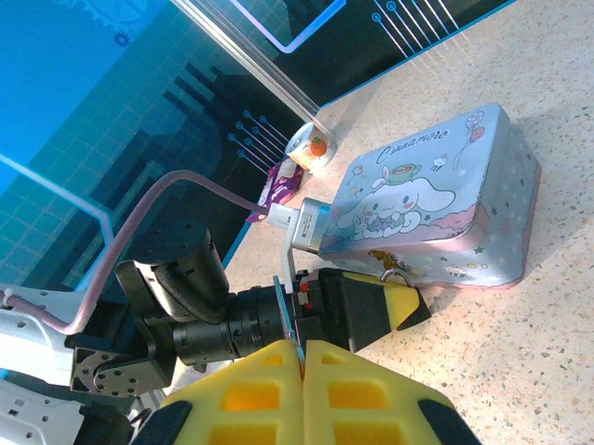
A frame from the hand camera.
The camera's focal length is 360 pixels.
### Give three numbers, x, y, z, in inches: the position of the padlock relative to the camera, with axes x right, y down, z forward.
(3.2, 1.6, 11.9)

